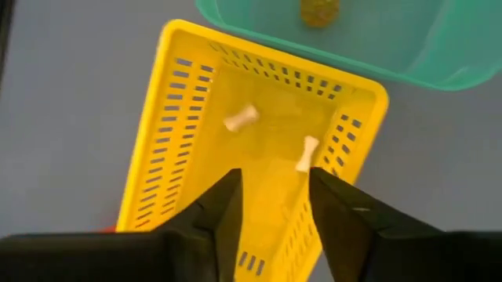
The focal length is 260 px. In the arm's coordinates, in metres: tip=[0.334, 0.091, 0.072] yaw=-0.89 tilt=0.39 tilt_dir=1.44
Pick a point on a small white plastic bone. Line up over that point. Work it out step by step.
Small white plastic bone: pixel (311, 143)
Going straight down, the gripper lands at: (292, 158)
Error right in the picture ≈ 0.013 m
Error up in the picture ≈ 0.011 m
Picture right, in the arm's axes = (cos(yaw), sin(yaw)) = (cos(-0.89), sin(-0.89)) = (0.629, -0.777)
Picture up, in the arm's axes = (-sin(yaw), cos(yaw)) = (0.777, 0.629)
Move = error right · picture right + error up · picture up = 0.013 · (0.629, -0.777) + 0.011 · (0.777, 0.629) = (0.017, -0.003) m
Target = tip + move = (0.334, 0.091) + (0.017, -0.003) = (0.351, 0.088) m
Length of the move = √(0.017² + (-0.003)²) = 0.017 m
Already lined up (within 0.02 m)? 0.017 < 0.02, so yes
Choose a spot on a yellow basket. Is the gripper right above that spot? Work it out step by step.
Yellow basket: pixel (218, 74)
Going straight down, the gripper lands at: (292, 158)
Error right in the picture ≈ -0.052 m
Error up in the picture ≈ 0.060 m
Picture right, in the arm's axes = (cos(yaw), sin(yaw)) = (cos(-0.89), sin(-0.89)) = (0.629, -0.777)
Picture up, in the arm's axes = (-sin(yaw), cos(yaw)) = (0.777, 0.629)
Move = error right · picture right + error up · picture up = -0.052 · (0.629, -0.777) + 0.060 · (0.777, 0.629) = (0.014, 0.078) m
Target = tip + move = (0.334, 0.091) + (0.014, 0.078) = (0.348, 0.169) m
Length of the move = √(0.014² + 0.078²) = 0.079 m
Lined up (within 0.02 m)? 0.079 ≥ 0.02, so no
